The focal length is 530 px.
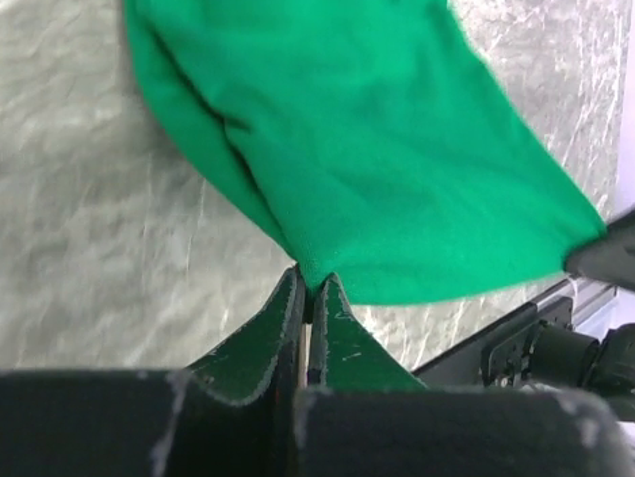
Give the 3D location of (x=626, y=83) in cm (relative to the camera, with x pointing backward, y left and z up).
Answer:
(-67.8, -41.1, 20.6)

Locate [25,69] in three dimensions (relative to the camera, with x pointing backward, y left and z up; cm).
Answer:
(-20.3, 11.2, 6.5)

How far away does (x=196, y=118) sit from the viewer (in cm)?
24.0

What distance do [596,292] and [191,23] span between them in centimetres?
66.2

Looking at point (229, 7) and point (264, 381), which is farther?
point (229, 7)

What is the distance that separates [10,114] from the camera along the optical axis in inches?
7.98

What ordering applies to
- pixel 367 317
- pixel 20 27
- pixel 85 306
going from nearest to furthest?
pixel 20 27 → pixel 85 306 → pixel 367 317

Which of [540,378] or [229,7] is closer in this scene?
[229,7]

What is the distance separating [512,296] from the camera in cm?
53.3

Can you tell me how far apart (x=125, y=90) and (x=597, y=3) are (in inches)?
21.93

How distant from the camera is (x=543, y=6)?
1.575 ft

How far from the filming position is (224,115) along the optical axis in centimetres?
24.2

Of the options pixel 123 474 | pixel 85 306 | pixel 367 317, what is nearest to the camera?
pixel 123 474

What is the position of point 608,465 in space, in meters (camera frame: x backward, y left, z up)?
(-0.030, -0.017, -0.013)

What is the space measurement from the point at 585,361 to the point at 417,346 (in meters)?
0.20

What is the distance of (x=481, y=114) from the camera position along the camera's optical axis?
12.95 inches

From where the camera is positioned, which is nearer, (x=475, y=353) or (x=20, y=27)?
(x=20, y=27)

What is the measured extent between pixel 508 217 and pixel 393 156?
2.91 inches

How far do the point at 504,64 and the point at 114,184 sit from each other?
1.160 feet

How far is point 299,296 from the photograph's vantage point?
0.402 feet

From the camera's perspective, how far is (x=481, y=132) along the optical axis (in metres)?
0.32

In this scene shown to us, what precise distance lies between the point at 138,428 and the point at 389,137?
10.89 inches

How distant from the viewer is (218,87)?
0.795ft
